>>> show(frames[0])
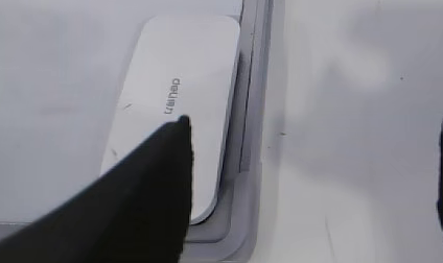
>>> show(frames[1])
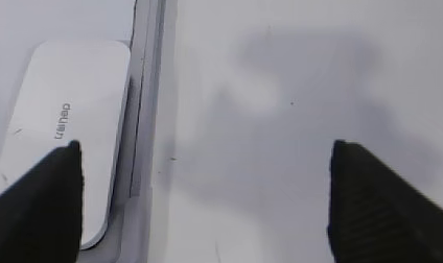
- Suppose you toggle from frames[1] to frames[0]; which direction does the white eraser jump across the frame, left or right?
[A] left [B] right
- [B] right
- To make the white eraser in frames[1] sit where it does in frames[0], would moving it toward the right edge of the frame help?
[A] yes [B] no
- [A] yes
